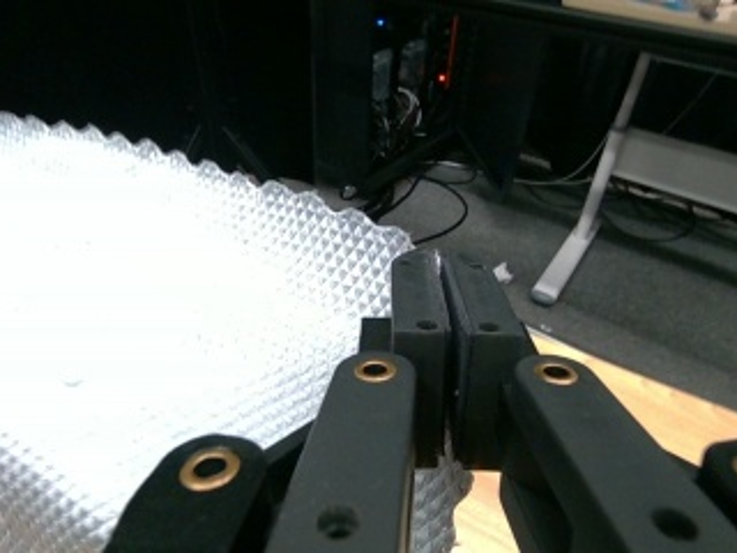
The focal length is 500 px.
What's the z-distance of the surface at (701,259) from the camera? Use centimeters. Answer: 148.6 centimeters
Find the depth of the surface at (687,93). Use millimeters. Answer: 1416 millimeters
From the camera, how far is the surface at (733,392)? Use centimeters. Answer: 110.3 centimeters
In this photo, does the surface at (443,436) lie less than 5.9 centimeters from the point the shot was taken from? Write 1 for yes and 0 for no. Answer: 0
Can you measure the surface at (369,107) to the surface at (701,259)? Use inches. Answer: 44.0 inches
